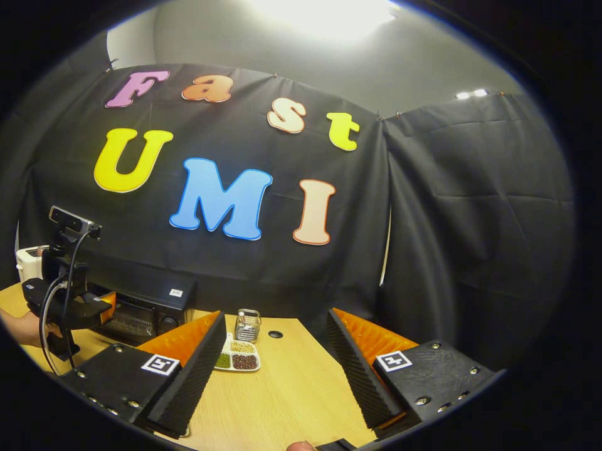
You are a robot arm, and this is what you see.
Input: So how far away from us is the point at <197, 89> in this picture?
Output: Somewhere near 62.0 centimetres.
Input: Compare the depth of the point at <379, 162> and the point at <305, 368>; which is closer to the camera?
Output: The point at <305, 368> is closer to the camera.
Input: What's the camera's distance to the point at <388, 207>?
Output: I'd say 91.2 centimetres.
Input: From the camera, how far is the point at <150, 195>?
Output: Its depth is about 55.0 centimetres.
Input: Check: the point at <150, 285> nearer than 18 centimetres to camera? Yes or no?
Output: no
Input: Please report the distance between the lens and the point at <118, 271>.
Output: 36.1 centimetres.
Input: Any idea how far the point at <150, 195> is from the point at <197, 89>?
Output: About 60.6 centimetres.
